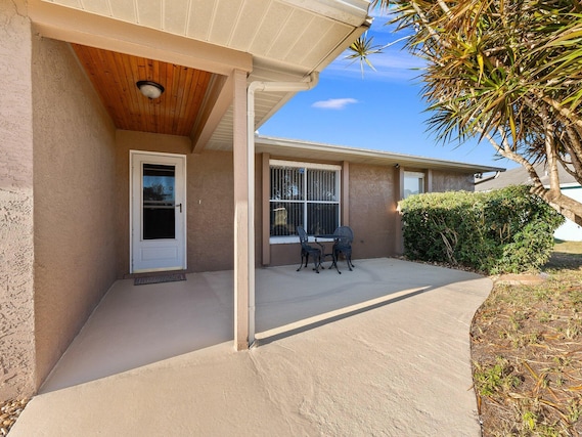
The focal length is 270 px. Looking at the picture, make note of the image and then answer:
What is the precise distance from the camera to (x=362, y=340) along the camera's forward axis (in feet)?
8.59

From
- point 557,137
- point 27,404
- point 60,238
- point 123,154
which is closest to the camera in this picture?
point 27,404

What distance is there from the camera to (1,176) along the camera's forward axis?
1.64 metres

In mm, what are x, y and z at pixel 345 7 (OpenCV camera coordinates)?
(394, -1540, 1953)

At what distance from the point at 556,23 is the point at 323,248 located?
5.06 meters

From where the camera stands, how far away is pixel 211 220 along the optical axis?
5.57 m

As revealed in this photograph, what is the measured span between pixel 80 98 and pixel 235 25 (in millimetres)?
1915

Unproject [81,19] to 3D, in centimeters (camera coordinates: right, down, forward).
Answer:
(-150, -141, 187)

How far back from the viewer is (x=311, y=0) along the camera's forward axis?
6.13ft

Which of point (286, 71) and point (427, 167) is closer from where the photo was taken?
point (286, 71)

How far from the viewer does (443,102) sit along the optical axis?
3380 mm

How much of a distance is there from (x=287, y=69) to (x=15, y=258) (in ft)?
8.78

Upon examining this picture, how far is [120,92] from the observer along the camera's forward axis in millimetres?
3372

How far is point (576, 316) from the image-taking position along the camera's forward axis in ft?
10.4

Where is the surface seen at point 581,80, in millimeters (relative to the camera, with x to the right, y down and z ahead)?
(2398, -1141, 2243)

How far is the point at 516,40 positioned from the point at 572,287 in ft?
13.1

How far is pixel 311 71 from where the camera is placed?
2716mm

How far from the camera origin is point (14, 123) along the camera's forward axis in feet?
5.48

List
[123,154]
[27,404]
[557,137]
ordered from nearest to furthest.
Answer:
[27,404]
[557,137]
[123,154]

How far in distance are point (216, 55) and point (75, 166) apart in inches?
69.2

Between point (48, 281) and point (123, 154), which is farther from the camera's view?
point (123, 154)

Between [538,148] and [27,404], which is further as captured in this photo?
[538,148]

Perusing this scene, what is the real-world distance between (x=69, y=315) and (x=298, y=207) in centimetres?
510
